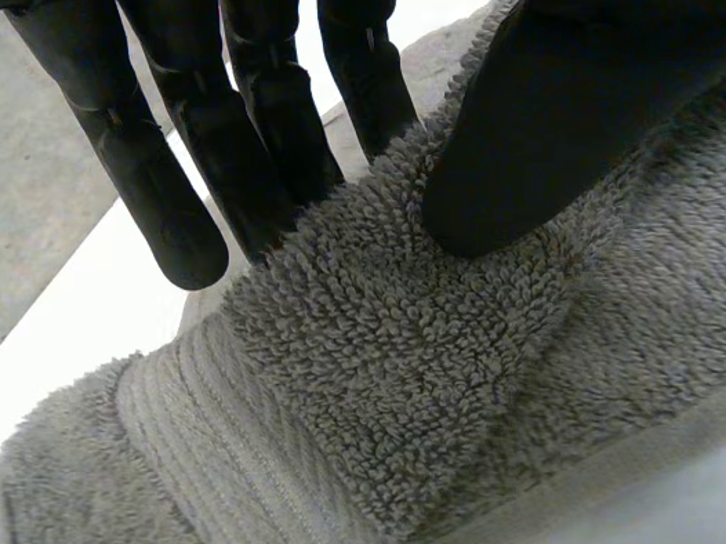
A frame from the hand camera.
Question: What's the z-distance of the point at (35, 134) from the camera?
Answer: About 50.2cm.

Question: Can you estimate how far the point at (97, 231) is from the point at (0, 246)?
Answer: About 8.6cm.

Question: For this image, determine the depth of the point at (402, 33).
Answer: About 29.9cm.

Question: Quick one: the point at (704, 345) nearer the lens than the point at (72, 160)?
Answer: Yes.

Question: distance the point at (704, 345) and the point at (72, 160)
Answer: About 56.5cm.

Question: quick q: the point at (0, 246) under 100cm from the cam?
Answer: Yes.

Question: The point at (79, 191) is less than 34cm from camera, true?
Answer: No.

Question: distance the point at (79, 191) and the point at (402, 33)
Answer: About 38.7cm.

